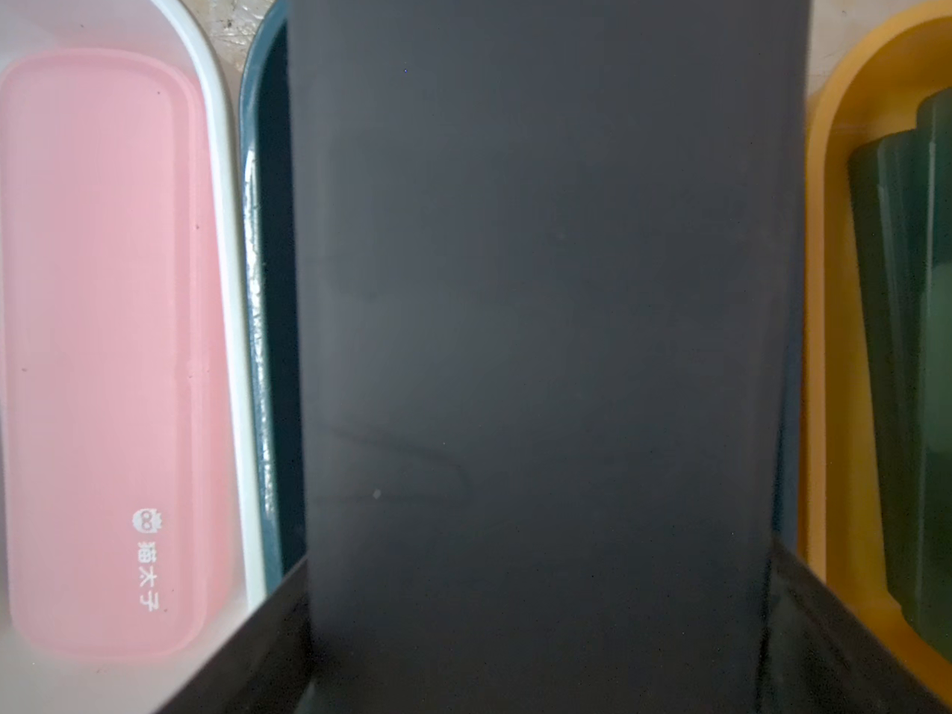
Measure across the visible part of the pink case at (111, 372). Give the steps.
Physical size ≈ 21.4 cm
Opposite edges: (92, 49), (129, 658)
Size in pixels = √((129 - 92)² + (658 - 49)²) = 610 px
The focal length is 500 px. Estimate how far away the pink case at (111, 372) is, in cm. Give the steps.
Distance from the camera = focal length · physical size / size in pixels = 500 · 21.4 / 610 = 17.5 cm
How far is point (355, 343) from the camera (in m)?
0.070
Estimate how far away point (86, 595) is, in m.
0.191
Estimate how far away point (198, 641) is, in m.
0.196
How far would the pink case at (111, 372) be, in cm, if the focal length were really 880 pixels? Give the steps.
Distance from the camera = focal length · physical size / size in pixels = 880 · 21.4 / 610 = 30.9 cm
